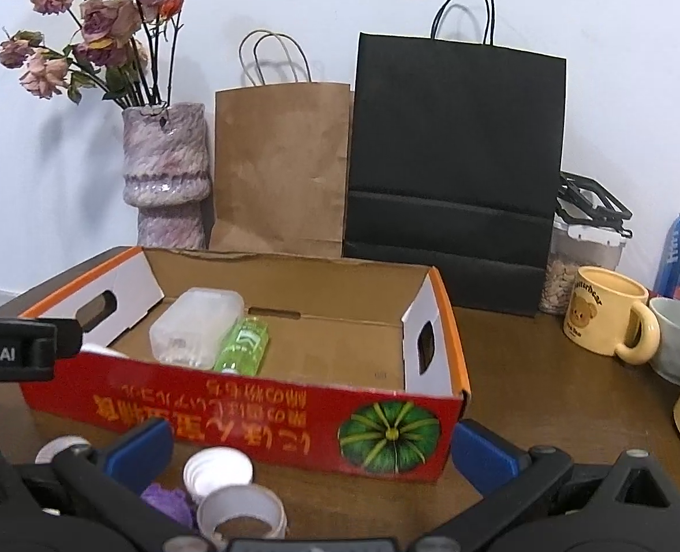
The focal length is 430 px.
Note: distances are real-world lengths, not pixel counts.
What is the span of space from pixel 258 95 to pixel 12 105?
25.04 inches

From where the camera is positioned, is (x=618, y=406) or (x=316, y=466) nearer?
(x=316, y=466)

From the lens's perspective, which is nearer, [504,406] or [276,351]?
[504,406]

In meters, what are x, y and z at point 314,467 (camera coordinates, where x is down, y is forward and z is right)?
(0.120, 0.252, -0.015)

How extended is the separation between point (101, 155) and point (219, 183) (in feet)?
0.945

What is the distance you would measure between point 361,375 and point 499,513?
306mm

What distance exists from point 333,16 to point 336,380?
513 mm

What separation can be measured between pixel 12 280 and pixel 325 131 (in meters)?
0.880

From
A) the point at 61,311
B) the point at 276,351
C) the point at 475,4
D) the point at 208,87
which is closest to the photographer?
the point at 61,311

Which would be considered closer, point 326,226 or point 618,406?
point 618,406

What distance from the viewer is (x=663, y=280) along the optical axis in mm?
547

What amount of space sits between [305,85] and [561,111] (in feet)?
1.085

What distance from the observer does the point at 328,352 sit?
0.403 metres

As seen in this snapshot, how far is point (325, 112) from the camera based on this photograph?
549 mm

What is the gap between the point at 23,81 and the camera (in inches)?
16.75

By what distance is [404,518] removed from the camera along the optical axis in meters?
0.221

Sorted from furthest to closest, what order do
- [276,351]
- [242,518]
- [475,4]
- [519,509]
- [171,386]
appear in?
[475,4] → [276,351] → [171,386] → [242,518] → [519,509]

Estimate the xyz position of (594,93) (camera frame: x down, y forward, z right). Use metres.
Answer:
(-0.277, 0.509, 0.373)

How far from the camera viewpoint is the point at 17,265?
835 mm

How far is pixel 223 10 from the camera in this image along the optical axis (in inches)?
22.55

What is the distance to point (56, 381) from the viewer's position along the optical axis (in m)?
0.256

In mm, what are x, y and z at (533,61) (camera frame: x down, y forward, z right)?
(-259, 426, 229)

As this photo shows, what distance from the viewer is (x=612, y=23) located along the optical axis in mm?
461
